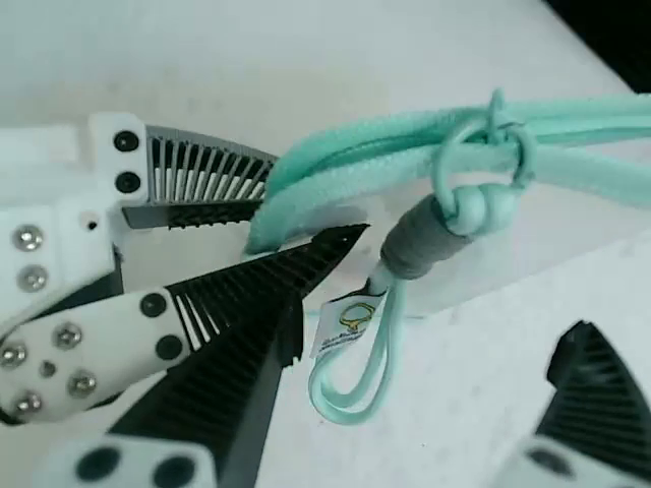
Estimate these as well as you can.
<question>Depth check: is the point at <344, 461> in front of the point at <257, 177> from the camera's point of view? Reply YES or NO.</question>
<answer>NO</answer>
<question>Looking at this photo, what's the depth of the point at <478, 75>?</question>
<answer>37.9 centimetres</answer>
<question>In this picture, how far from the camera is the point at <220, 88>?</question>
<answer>34.3 centimetres</answer>
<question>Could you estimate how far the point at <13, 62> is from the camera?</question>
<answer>32.4 centimetres</answer>
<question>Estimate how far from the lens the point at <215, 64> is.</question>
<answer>34.6 centimetres</answer>
